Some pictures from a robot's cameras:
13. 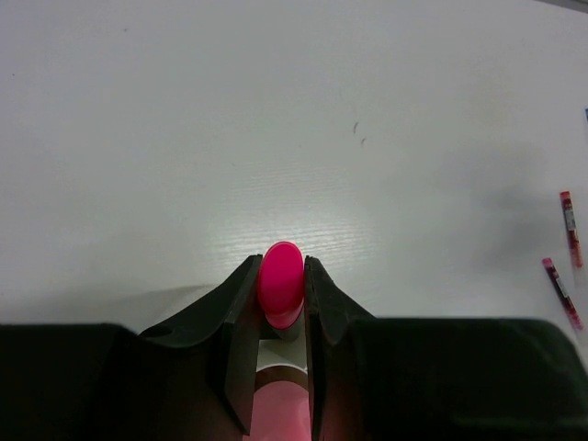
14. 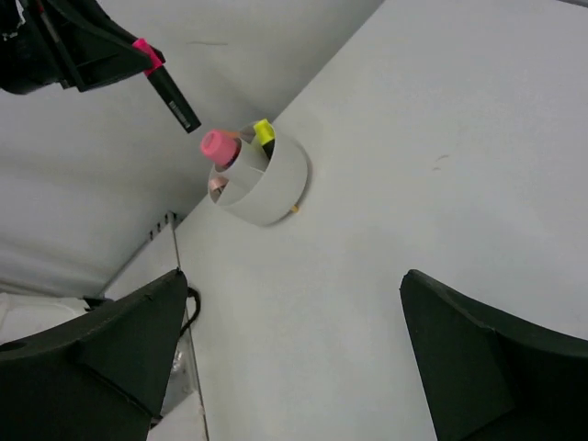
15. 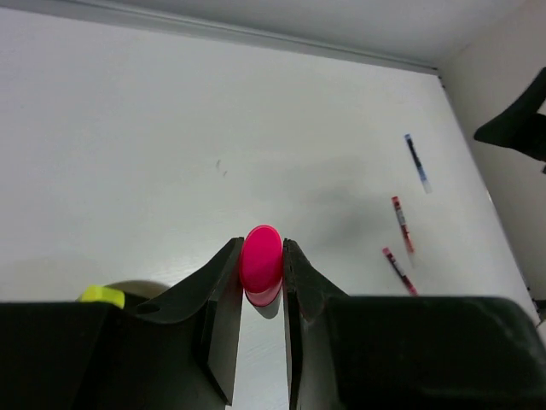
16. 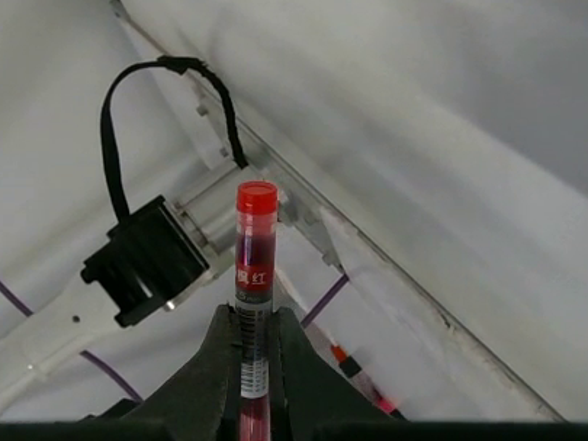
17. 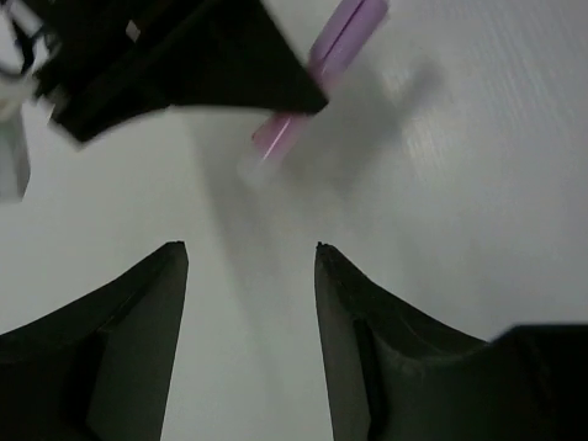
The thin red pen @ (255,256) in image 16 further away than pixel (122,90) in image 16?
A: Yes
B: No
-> B
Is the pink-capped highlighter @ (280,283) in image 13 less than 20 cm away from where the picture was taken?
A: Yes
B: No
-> A
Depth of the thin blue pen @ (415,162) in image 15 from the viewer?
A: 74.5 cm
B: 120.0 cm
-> A
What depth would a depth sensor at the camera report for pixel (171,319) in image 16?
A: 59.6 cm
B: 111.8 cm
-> B
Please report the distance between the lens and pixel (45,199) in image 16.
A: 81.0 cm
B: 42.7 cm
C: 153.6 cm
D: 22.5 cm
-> A
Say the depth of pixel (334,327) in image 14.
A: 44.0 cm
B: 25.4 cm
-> A
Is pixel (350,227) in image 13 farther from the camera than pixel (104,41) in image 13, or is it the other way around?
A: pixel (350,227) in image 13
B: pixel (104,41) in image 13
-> A
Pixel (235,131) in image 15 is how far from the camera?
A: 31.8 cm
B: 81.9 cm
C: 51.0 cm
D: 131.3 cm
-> C
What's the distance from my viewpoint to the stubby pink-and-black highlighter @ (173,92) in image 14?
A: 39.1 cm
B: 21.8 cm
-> A
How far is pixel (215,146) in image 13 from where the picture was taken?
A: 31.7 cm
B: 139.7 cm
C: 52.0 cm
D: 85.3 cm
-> A
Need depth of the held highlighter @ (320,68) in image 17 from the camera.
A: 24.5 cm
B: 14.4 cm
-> A
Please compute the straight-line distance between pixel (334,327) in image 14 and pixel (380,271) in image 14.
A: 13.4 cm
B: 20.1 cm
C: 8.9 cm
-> C
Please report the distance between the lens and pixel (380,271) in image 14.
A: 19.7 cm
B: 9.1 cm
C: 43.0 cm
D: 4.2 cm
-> C
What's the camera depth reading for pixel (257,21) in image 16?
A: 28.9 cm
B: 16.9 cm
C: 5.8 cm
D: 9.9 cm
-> A
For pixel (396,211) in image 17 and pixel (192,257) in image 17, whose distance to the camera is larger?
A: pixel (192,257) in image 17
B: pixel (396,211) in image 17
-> A
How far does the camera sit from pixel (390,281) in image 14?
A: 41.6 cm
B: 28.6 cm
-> A
